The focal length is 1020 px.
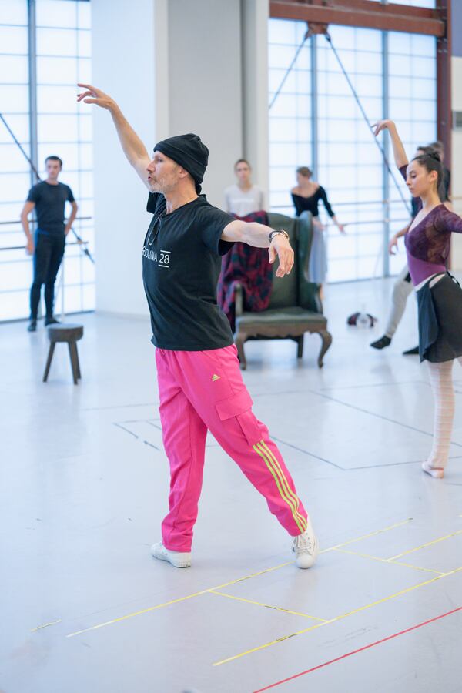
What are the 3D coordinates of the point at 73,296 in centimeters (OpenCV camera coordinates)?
(-166, -53, 1078)

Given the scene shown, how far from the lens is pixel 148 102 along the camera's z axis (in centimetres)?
934

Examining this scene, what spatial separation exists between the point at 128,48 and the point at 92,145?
1042mm

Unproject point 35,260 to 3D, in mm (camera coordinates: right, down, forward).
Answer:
(-1743, -764, 9094)

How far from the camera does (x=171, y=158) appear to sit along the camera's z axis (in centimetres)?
337

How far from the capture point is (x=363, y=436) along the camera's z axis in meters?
5.40

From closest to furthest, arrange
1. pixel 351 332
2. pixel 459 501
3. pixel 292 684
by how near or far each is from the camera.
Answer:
1. pixel 292 684
2. pixel 459 501
3. pixel 351 332

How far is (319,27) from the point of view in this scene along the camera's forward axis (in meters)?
12.4

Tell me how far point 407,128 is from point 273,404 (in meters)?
8.84

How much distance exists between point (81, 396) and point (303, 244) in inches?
89.0

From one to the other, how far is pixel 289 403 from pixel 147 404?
86 centimetres

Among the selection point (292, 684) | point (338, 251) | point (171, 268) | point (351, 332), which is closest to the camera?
point (292, 684)

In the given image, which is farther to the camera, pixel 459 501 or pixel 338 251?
pixel 338 251

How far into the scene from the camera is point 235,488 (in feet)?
14.8

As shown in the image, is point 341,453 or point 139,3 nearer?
point 341,453

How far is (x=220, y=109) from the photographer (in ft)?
33.0

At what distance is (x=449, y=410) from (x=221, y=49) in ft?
20.9

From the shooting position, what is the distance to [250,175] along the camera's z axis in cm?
951

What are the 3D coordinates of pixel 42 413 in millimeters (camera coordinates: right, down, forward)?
(-1099, 389, 5969)

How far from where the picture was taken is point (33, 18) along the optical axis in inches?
393

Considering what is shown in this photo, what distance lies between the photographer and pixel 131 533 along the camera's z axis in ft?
12.9

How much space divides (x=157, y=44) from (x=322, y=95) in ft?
13.2

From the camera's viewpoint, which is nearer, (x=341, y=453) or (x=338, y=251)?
(x=341, y=453)
